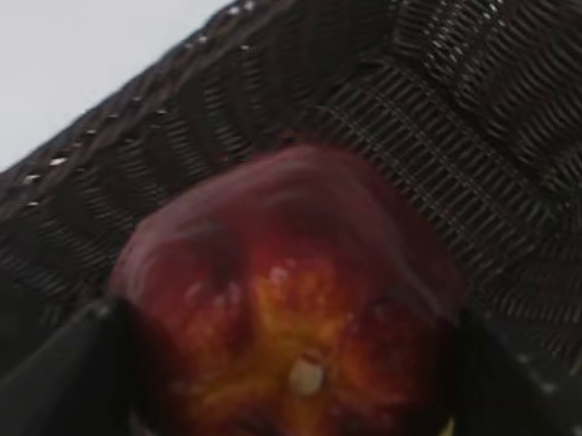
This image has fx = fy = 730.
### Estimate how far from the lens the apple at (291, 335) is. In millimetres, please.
104 millimetres from the camera.

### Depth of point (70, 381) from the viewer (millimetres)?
Roughly 94 millimetres.

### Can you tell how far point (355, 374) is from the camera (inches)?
About 4.2 inches from the camera.

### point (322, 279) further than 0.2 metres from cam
No

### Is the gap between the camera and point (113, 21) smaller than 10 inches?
No

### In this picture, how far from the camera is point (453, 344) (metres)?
The depth is 0.117 metres.

